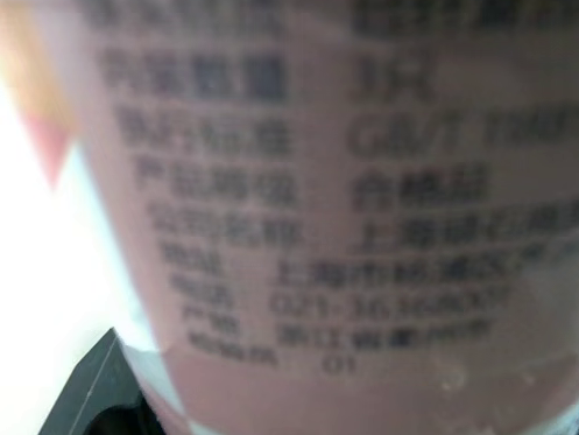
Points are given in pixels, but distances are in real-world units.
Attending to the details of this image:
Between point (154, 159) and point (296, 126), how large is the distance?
0.053ft

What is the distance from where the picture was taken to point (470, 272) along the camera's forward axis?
4.8 cm

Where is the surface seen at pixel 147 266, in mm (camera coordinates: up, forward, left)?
(-6, 56, 17)

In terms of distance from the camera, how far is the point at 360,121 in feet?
0.14

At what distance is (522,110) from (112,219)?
0.150ft

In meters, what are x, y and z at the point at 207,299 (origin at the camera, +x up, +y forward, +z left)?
(-0.009, 0.054, 0.009)

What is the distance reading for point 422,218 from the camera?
46mm

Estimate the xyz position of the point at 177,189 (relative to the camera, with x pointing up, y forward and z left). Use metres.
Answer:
(0.003, 0.050, 0.012)

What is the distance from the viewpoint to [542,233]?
0.05 meters

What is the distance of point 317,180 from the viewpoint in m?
0.05

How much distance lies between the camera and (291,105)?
0.04 meters

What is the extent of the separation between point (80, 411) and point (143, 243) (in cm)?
2.5

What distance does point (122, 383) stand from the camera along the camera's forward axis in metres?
0.06

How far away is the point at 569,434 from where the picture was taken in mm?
60

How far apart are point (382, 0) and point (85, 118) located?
3.3 cm

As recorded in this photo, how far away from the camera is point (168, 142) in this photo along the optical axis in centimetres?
4.9

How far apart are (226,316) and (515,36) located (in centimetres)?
4.2

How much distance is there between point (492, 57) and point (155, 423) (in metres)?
0.06
